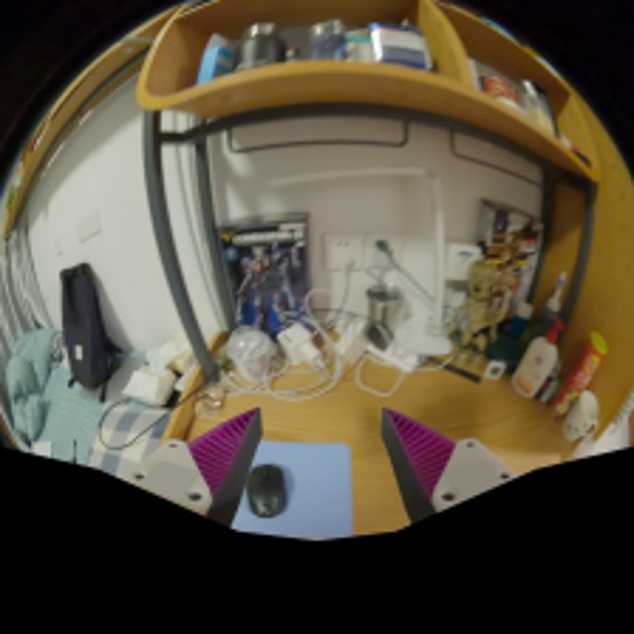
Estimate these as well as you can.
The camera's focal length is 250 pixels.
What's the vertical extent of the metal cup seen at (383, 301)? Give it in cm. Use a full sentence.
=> As it sits, the metal cup seen at (383, 301) is 13.1 cm tall.
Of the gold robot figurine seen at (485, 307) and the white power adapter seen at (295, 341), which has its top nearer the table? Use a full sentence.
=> The one that's less tall is the white power adapter.
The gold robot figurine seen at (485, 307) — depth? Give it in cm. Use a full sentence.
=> In camera coordinates, the gold robot figurine seen at (485, 307) has a depth of 48.7 cm.
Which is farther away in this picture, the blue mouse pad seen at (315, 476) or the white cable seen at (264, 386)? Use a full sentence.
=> Ranking the blue mouse pad seen at (315, 476) and the white cable seen at (264, 386) by depth, the farther comes out as the white cable.
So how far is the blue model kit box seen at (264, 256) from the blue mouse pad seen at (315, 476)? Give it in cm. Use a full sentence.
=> In the real scene, the blue model kit box seen at (264, 256) and the blue mouse pad seen at (315, 476) are separated by 43.1 cm, point to point.
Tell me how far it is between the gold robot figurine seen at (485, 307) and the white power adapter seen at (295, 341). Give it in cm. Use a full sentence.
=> The distance separating the gold robot figurine seen at (485, 307) and the white power adapter seen at (295, 341) is roughly 45.4 cm.
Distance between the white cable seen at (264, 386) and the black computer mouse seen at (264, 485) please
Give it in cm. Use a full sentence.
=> The vector from the white cable seen at (264, 386) to the black computer mouse seen at (264, 485) has a length of 24.0 cm.
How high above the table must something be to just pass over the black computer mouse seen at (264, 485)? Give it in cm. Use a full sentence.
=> The top of the black computer mouse seen at (264, 485) is 4.6 cm above the table.
